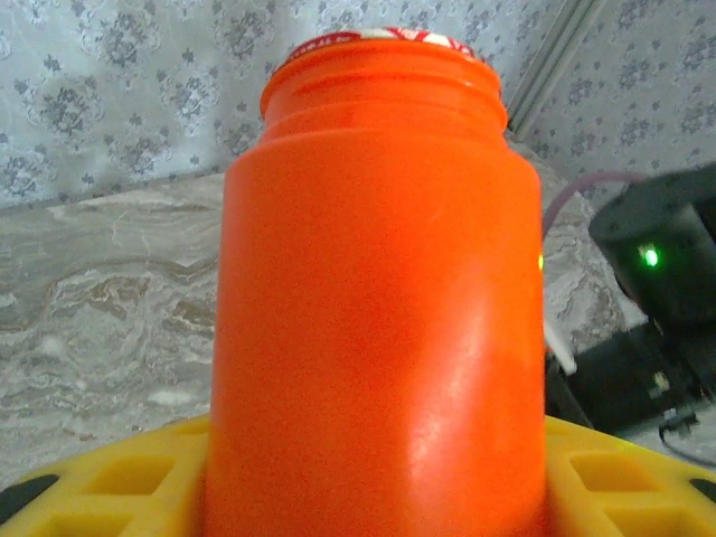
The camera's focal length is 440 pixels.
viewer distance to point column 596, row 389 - 25.2 cm
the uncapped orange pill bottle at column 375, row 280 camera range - 5.4 cm
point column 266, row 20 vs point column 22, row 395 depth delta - 10.7 cm
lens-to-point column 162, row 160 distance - 50.7 cm
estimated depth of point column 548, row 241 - 62.2 cm
